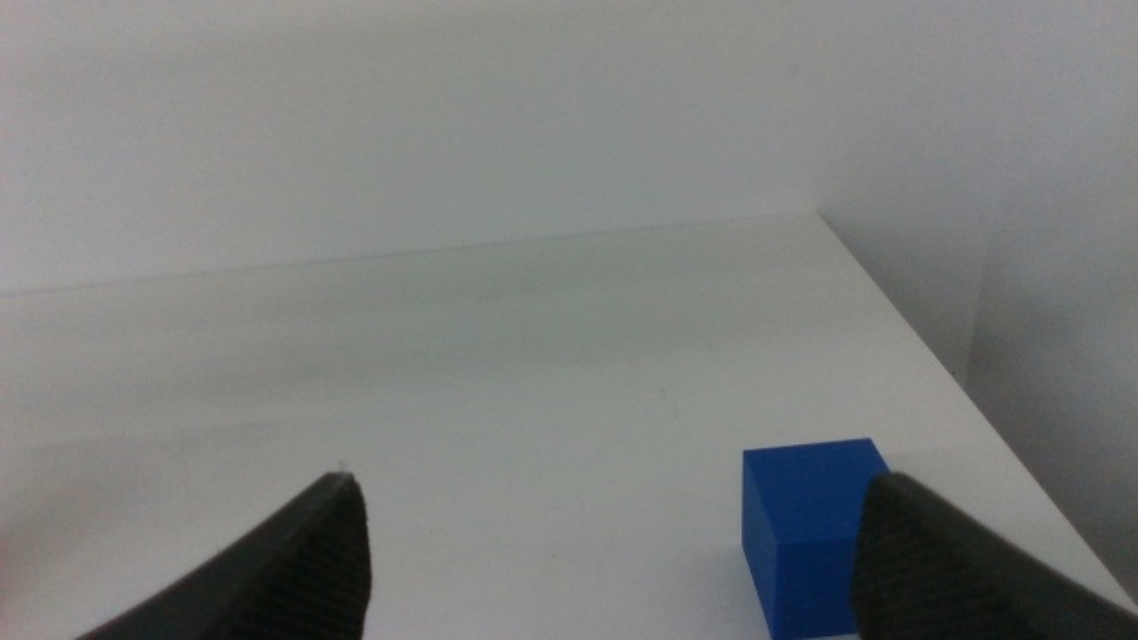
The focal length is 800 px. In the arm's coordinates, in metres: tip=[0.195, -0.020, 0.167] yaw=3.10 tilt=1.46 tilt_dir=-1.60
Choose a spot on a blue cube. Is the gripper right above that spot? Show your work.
Blue cube: pixel (815, 532)
Where the gripper would land: below the image
Offset right in the image ≈ 0.065 m
Offset up in the image ≈ 0.118 m
Image right, in the arm's axes = (cos(yaw), sin(yaw)) = (cos(3.10), sin(3.10)) = (-0.999, 0.042)
Image up, in the arm's axes = (-sin(yaw), cos(yaw)) = (-0.042, -0.999)
Move = offset right × image right + offset up × image up = 0.065 × (-0.999, 0.042) + 0.118 × (-0.042, -0.999) = (-0.070, -0.115) m
Goal = tip + move = (0.195, -0.020) + (-0.070, -0.115) = (0.125, -0.135) m
Length of the move = √((-0.070)² + (-0.115)²) = 0.135 m
Lined up (within 0.02 m)? 0.135 ≥ 0.02, so no
